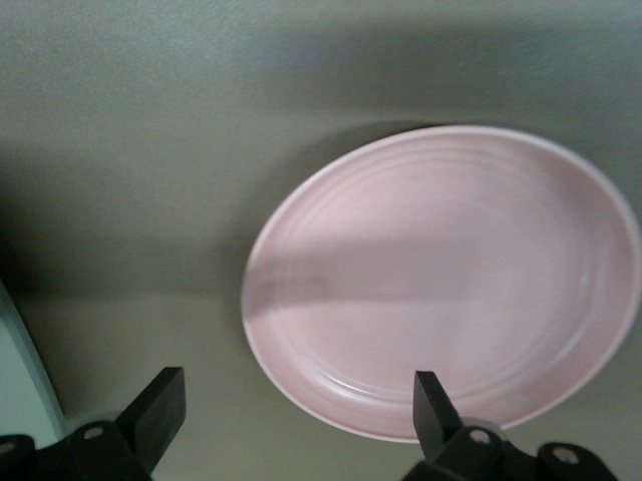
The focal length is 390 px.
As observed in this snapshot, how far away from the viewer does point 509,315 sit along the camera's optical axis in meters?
0.22

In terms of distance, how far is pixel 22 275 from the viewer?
0.23 meters

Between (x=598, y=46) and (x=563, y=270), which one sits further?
(x=563, y=270)

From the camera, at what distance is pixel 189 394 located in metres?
0.27

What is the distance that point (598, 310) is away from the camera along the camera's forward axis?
0.21 m

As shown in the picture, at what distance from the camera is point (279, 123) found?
0.593 feet

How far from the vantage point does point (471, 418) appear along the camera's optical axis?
0.24m

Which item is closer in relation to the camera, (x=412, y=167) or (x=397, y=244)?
(x=412, y=167)

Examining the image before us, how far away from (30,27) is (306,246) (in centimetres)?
15.5

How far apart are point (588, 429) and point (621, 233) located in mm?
160

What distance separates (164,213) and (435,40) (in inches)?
6.09

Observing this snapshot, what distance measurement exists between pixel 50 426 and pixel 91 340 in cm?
6.4

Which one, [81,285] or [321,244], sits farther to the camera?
[81,285]

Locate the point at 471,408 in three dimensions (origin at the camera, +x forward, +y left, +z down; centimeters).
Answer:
(25.1, -9.6, 10.6)

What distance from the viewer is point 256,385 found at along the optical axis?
0.860ft

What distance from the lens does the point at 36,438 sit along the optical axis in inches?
9.40

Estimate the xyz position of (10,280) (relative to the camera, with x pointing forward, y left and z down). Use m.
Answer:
(0.227, 0.185, 0.021)

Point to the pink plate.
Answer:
(441,282)
